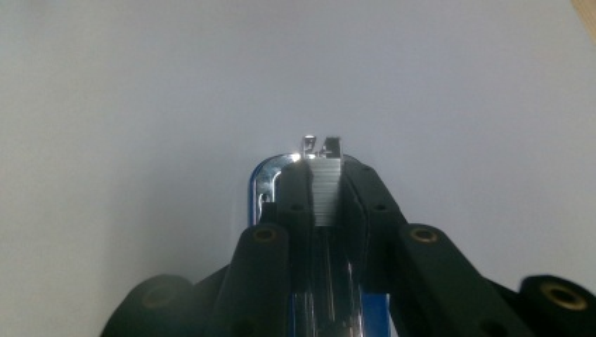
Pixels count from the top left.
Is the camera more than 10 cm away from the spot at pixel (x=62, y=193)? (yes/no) yes
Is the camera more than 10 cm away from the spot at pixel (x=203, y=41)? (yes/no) yes
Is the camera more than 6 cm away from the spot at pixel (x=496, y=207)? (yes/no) yes
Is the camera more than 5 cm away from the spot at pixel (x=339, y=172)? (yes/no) yes
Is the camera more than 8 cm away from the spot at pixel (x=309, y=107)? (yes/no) yes
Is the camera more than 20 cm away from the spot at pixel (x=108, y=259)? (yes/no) no
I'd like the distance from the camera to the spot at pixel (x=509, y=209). 15.4 cm
